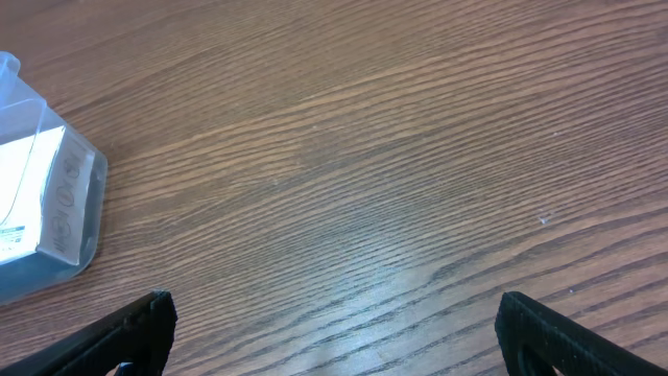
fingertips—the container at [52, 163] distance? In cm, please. 24.0 cm
